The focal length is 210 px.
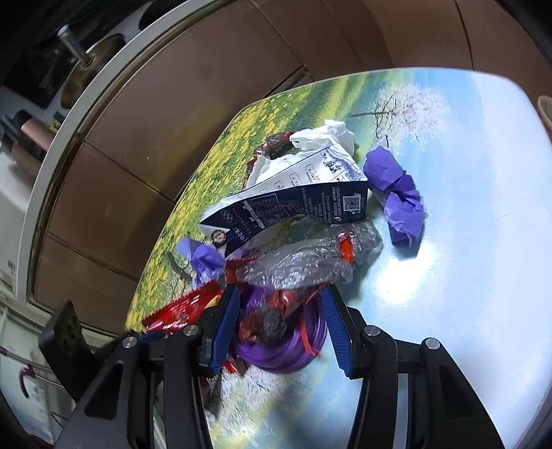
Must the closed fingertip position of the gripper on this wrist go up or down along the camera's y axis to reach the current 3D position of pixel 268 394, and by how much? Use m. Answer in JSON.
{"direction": "down", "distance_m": 0.089}

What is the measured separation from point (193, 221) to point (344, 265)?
0.28 metres

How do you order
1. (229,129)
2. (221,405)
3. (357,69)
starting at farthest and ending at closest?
(357,69)
(229,129)
(221,405)

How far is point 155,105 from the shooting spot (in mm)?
363

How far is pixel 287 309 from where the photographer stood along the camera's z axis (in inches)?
4.65

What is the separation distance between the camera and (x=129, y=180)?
0.41 m

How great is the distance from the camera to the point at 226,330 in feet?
0.27

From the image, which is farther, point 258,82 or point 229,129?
point 258,82

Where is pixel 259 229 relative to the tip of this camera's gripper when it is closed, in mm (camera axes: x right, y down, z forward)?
(-19, -42, 51)

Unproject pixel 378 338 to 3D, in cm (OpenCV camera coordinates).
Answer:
(3.4, 3.6, 6.3)

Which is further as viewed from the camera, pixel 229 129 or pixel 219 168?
pixel 229 129

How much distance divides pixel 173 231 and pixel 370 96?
0.39m

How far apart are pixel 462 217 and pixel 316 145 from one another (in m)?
0.14

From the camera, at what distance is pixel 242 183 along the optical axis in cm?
28.8

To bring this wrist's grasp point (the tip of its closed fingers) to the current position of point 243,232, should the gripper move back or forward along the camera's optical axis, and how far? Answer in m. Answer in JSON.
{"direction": "forward", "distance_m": 0.045}

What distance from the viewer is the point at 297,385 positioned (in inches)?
5.02

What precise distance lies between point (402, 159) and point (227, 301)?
178 millimetres

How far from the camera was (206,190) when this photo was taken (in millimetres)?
350

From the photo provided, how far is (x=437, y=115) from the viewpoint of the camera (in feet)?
0.49

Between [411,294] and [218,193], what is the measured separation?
0.29 meters

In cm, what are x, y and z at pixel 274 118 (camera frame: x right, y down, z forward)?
(-1.1, -20.2, 33.1)

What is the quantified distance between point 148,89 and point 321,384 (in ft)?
1.93

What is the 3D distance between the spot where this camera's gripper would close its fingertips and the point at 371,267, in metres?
0.07

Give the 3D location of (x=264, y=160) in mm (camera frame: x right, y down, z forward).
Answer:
(-17, -81, 219)

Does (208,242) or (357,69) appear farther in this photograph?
(357,69)

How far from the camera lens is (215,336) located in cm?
7.3

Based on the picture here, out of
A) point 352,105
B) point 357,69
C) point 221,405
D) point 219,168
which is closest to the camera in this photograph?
point 221,405
